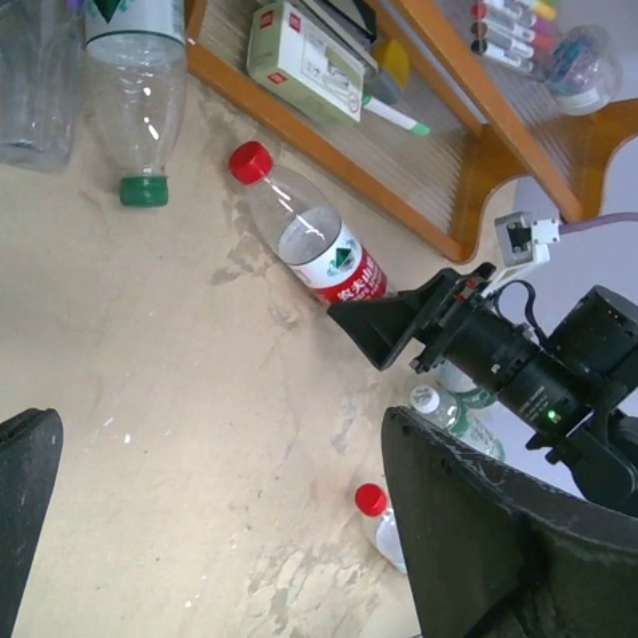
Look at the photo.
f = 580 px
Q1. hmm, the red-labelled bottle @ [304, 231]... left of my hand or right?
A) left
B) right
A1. B

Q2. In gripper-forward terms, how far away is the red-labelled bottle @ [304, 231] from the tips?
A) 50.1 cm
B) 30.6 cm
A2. B

